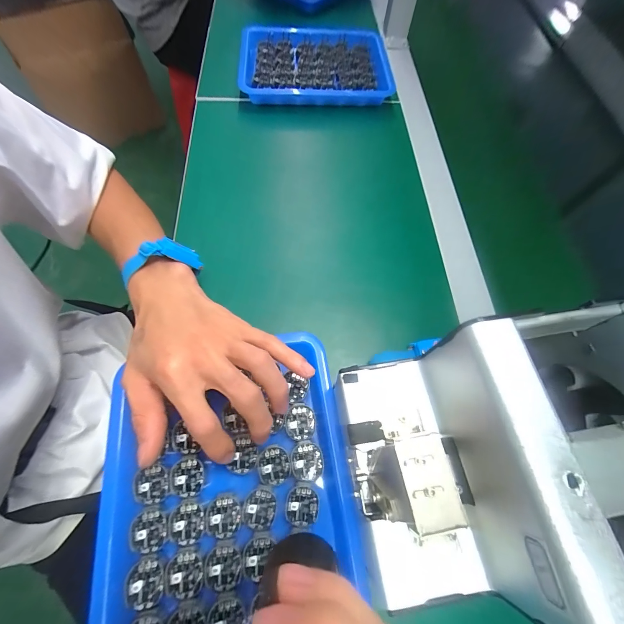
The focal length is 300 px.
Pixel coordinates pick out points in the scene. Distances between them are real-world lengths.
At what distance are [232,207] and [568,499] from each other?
564 mm

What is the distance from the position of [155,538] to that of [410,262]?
512 mm

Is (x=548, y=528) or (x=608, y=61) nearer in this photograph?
(x=548, y=528)

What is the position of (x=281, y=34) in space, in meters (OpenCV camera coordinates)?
(-0.050, -0.453, 0.492)

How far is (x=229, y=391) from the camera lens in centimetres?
19.2

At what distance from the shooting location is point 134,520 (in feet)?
0.705

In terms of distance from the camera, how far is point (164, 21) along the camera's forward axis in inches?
38.78

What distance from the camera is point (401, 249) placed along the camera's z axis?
1.792 feet

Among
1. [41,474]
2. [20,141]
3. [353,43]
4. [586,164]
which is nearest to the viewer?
[20,141]

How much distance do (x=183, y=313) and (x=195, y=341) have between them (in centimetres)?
3.3

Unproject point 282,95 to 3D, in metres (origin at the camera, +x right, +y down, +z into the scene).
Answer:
(-0.040, -0.297, 0.414)

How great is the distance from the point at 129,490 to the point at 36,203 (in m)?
0.245

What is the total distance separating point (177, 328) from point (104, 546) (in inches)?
6.18

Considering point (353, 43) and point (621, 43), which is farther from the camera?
point (621, 43)

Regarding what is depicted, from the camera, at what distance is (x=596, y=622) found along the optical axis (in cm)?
9.9

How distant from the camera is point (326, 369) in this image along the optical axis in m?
0.253

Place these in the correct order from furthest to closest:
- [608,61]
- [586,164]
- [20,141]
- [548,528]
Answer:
[586,164], [608,61], [20,141], [548,528]

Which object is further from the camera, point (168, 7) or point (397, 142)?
point (168, 7)

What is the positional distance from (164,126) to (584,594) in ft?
6.607

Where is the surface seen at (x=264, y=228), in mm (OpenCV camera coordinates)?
(-92, -160, 580)

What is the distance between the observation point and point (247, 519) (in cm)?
21.8

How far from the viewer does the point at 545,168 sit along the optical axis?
1338 millimetres

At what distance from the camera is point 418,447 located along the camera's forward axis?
16.0 cm
